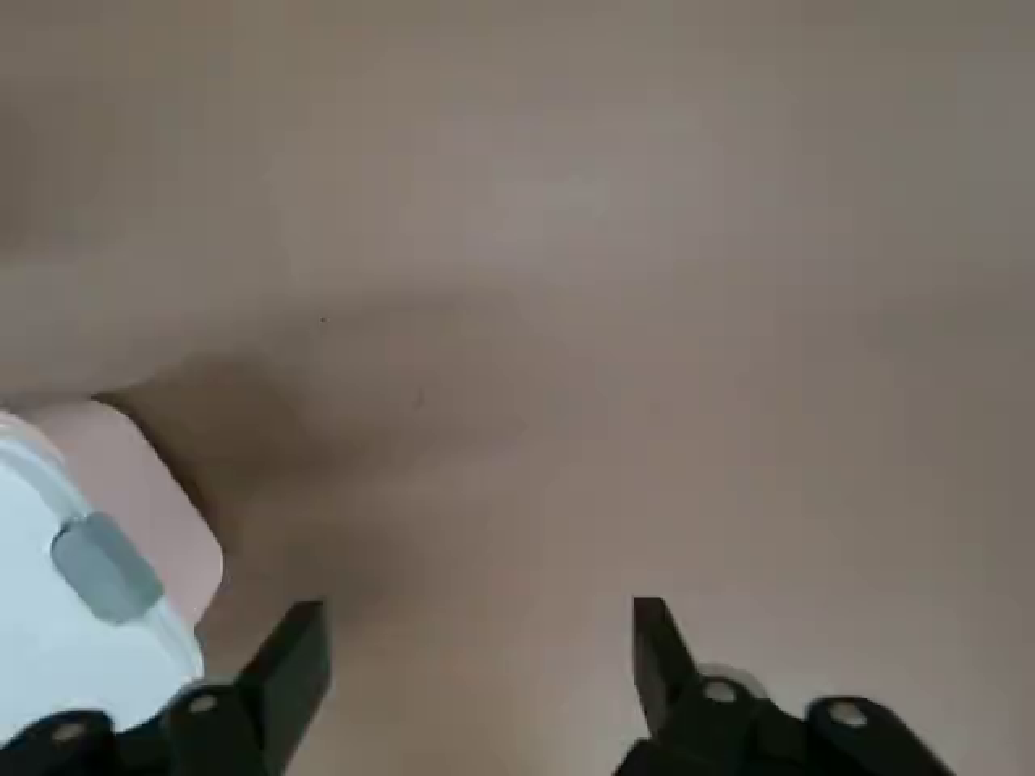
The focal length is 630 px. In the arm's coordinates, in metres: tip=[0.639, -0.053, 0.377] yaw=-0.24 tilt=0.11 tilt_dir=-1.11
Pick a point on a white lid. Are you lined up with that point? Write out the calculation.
White lid: at (67, 658)
Spot straight below the gripper: (478, 367)
Gap right in the image ≈ -0.250 m
Gap up in the image ≈ -0.147 m
Image right, in the arm's axes = (cos(yaw), sin(yaw)) = (cos(-0.24), sin(-0.24)) = (0.971, -0.238)
Image up, in the arm's axes = (-sin(yaw), cos(yaw)) = (0.238, 0.971)
Move = gap right × image right + gap up × image up = -0.250 × (0.971, -0.238) + (-0.147) × (0.238, 0.971) = (-0.278, -0.083) m
Goal = tip + move = (0.639, -0.053) + (-0.278, -0.083) = (0.361, -0.136) m
Distance to move = √((-0.278)² + (-0.083)²) = 0.290 m
Lined up (within 0.02 m)? 0.290 ≥ 0.02, so no
